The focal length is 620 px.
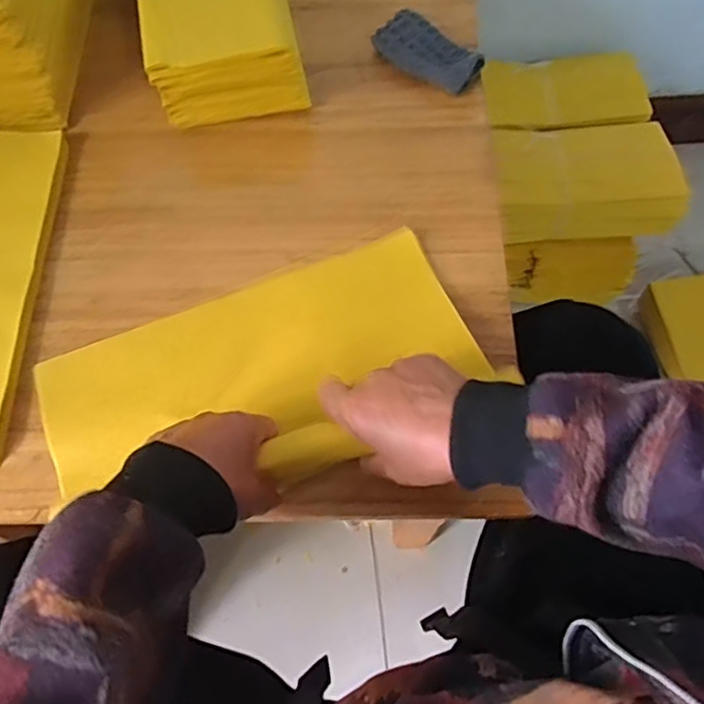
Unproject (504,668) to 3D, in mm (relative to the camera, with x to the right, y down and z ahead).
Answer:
(87, 180, 353)

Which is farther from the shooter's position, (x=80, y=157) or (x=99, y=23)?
(x=99, y=23)

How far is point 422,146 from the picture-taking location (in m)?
0.553

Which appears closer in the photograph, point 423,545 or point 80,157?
point 80,157

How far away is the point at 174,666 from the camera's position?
42.7 cm

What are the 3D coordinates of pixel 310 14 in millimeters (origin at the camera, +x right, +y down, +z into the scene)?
(-44, -360, 653)

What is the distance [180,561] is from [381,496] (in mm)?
164

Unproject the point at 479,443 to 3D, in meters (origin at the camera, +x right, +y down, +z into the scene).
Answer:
(0.070, 0.051, 0.340)

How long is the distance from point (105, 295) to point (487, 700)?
40.0 centimetres

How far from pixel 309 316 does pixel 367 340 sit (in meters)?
0.051

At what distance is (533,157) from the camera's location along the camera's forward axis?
0.794 m

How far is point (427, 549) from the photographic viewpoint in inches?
32.84

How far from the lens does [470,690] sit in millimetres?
327

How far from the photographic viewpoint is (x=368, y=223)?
1.730ft

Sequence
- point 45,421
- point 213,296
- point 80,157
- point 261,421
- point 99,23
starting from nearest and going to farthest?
point 261,421, point 45,421, point 213,296, point 80,157, point 99,23

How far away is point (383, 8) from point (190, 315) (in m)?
0.403

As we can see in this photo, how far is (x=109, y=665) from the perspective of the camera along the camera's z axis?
265 mm

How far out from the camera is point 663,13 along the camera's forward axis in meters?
1.027

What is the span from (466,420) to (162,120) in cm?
43.0

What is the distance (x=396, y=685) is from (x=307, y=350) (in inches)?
9.55

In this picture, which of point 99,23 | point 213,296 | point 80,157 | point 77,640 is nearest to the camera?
point 77,640

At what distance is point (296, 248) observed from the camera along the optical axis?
0.519 m

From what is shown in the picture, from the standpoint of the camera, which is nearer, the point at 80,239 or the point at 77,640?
the point at 77,640
